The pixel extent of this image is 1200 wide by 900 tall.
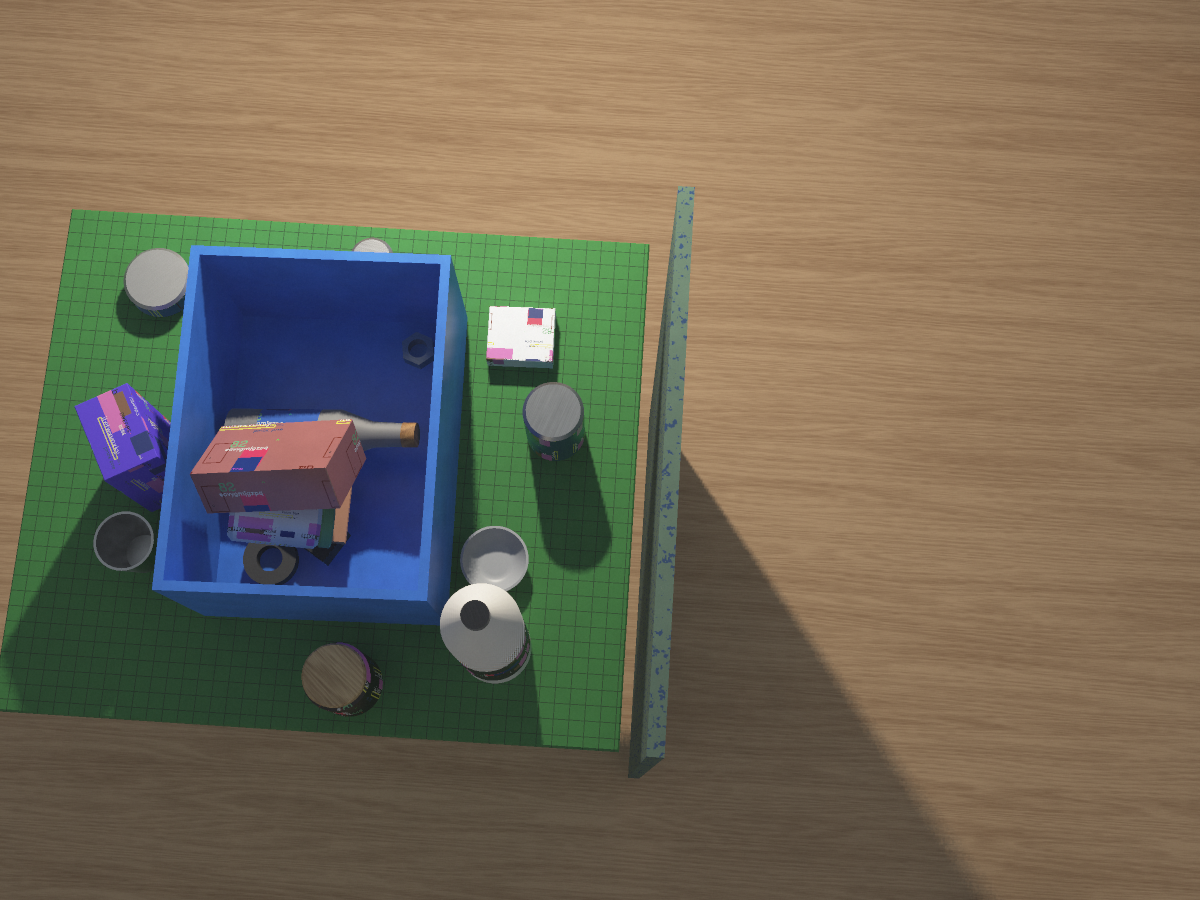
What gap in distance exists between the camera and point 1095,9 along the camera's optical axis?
3.034 meters

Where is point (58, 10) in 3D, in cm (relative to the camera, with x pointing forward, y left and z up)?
(303.3, 111.5, 90.5)

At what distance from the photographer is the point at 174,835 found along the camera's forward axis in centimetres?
264.2

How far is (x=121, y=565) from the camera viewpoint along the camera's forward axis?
5.874ft

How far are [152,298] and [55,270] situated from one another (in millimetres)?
1148

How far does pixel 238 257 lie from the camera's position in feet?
5.573

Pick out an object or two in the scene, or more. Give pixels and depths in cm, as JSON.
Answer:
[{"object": "nut", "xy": [413, 342], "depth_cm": 188.4}, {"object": "jar", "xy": [284, 527], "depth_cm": 170.6}]

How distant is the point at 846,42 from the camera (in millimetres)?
3016

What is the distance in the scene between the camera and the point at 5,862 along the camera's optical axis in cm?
263.1

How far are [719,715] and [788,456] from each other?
0.507 m

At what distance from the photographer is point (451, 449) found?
5.844 feet

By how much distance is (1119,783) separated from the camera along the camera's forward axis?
2.664m

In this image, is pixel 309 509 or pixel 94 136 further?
pixel 94 136

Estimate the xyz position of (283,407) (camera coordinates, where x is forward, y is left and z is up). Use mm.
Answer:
(1876, 403, 54)

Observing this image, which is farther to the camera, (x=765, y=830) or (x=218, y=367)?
(x=765, y=830)

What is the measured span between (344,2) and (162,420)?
59.37 inches

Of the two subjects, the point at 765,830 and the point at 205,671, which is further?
the point at 765,830

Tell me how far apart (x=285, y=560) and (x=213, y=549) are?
8.8 centimetres
